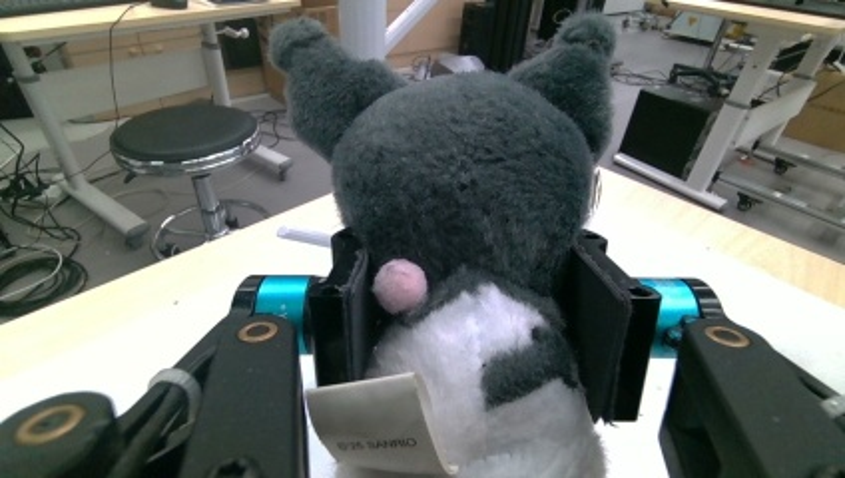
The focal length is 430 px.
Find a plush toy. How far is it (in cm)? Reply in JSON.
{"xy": [461, 152], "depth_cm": 8.0}
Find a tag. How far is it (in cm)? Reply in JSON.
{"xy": [367, 413], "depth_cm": 6.8}
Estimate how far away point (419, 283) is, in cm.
8.2
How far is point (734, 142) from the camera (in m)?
1.62
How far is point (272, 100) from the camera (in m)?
2.39
